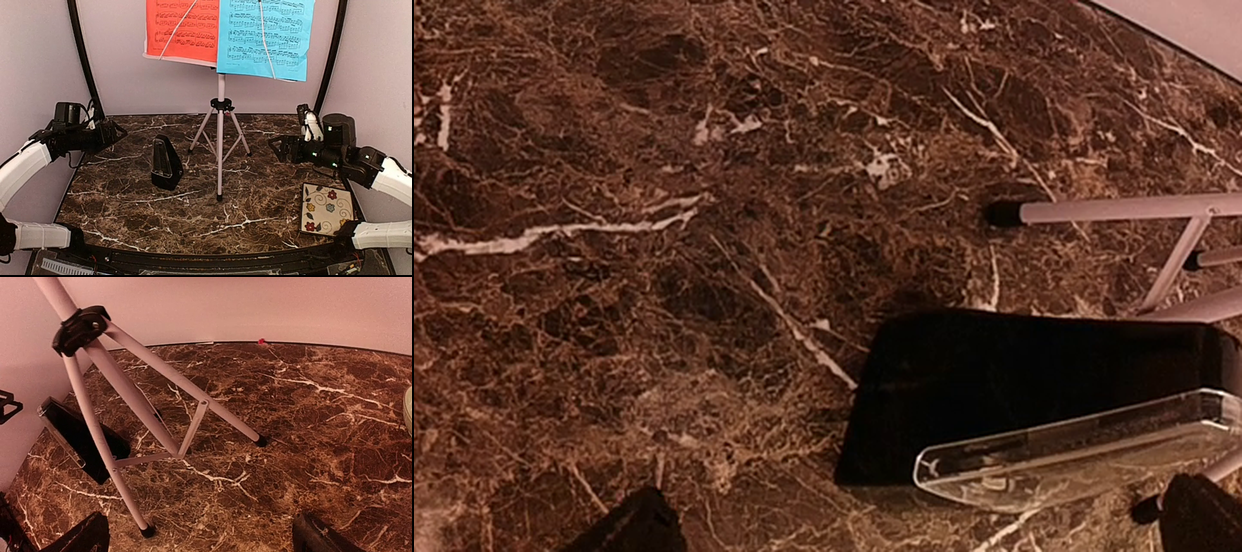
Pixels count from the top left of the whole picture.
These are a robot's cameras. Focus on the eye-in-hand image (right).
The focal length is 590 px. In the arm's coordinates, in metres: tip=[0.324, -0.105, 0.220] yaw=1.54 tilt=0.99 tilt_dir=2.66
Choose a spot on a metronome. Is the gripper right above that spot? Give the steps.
Metronome: pixel (1038, 379)
Going straight down, the gripper lands at: (685, 477)
Offset right in the picture ≈ 0.111 m
Offset up in the picture ≈ 0.043 m
Picture right, in the arm's axes = (cos(yaw), sin(yaw)) = (cos(1.54), sin(1.54)) = (0.031, 1.000)
Picture up, in the arm's axes = (-sin(yaw), cos(yaw)) = (-1.000, 0.031)
Move = offset right * picture right + offset up * picture up = 0.111 * (0.031, 1.000) + 0.043 * (-1.000, 0.031) = (-0.040, 0.112) m
New position = tip + move = (0.324, -0.105) + (-0.040, 0.112) = (0.284, 0.007) m
Distance to move = sqrt((-0.040)^2 + 0.112^2) = 0.119 m
Lined up (within 0.02 m)? 0.119 >= 0.02, so no
